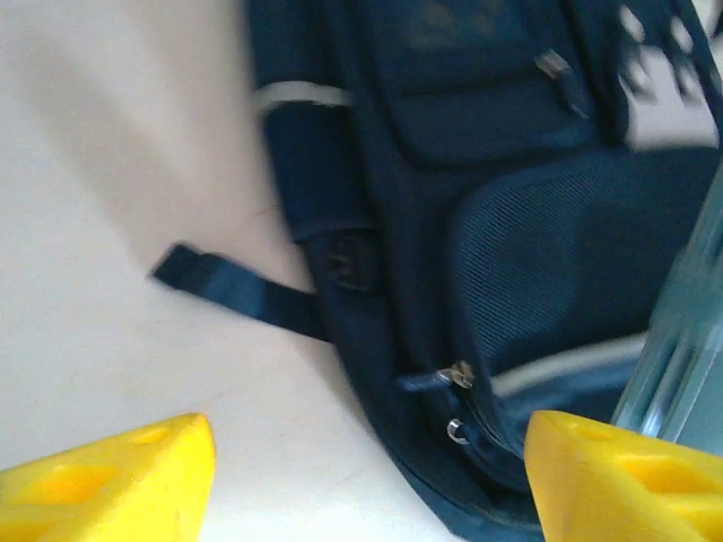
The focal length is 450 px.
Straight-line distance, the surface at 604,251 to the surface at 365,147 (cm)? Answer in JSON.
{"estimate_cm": 14.2}
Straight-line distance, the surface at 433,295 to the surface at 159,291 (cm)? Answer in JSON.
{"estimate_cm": 14.4}
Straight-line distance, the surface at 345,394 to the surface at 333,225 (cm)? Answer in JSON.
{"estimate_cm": 10.3}
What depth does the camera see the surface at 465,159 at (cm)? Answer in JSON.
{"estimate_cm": 23.4}
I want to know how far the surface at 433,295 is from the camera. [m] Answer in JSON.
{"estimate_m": 0.229}
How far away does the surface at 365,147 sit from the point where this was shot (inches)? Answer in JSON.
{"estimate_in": 9.2}
